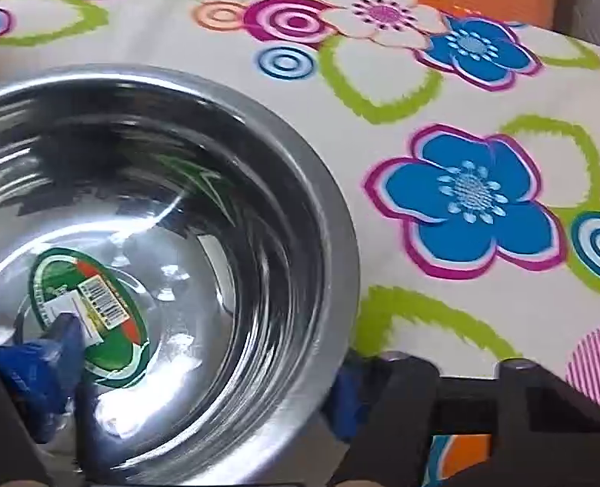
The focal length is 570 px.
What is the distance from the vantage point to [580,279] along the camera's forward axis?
0.20m

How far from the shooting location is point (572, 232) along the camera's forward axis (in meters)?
0.22

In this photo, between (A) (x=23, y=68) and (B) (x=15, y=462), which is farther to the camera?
(A) (x=23, y=68)

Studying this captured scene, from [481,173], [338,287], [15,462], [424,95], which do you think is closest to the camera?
[15,462]

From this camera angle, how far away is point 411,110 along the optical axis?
9.79 inches

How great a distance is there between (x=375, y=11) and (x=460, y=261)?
16.6 centimetres

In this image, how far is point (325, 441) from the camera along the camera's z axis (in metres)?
0.15

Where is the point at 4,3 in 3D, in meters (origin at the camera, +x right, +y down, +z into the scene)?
(-0.161, -0.132, 0.266)

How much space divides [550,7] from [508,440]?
74.2 cm

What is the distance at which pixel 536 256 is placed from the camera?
20.8 cm

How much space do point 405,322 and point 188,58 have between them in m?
0.16

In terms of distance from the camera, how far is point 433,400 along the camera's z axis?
0.08 metres

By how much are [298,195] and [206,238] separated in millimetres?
30

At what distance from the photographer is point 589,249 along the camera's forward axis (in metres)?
0.21

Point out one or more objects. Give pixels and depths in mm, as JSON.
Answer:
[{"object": "green oval sticker", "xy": [88, 308], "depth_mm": 137}]

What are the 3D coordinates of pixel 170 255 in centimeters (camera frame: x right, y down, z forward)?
(-3.3, 0.3, 14.5)

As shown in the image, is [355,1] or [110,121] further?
[355,1]

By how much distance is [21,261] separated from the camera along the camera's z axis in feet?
0.46
